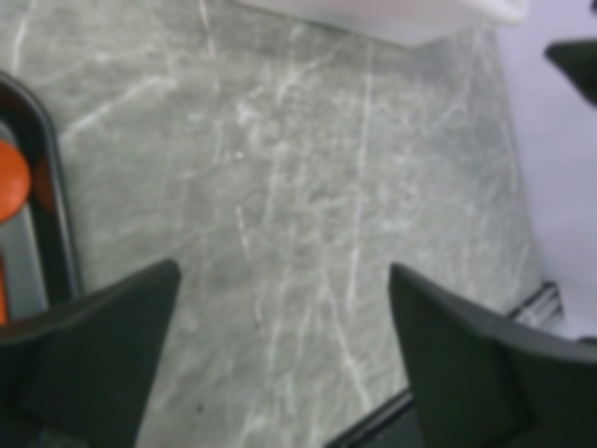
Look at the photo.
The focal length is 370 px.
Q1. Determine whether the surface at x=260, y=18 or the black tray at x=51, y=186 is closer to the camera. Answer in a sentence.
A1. Comparing how far the surface at x=260, y=18 and the black tray at x=51, y=186 are from the camera, the nearer is the black tray at x=51, y=186.

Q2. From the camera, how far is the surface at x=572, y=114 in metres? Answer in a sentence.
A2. The distance from the camera to the surface at x=572, y=114 is 0.625 m.

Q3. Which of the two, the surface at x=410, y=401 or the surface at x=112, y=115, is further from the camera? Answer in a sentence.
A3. Between the surface at x=410, y=401 and the surface at x=112, y=115, the object deeper in the scene is the surface at x=410, y=401.

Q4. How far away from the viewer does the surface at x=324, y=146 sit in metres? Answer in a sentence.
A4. The camera sees the surface at x=324, y=146 at a depth of 0.353 m.

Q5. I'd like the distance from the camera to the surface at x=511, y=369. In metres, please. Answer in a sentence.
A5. The surface at x=511, y=369 has a depth from the camera of 0.064 m.

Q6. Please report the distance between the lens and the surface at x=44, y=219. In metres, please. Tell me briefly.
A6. The camera depth at the surface at x=44, y=219 is 0.198 m.

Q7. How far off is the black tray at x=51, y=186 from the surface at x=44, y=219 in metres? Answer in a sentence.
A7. Taking depth into account, the surface at x=44, y=219 and the black tray at x=51, y=186 are 0.019 m apart.

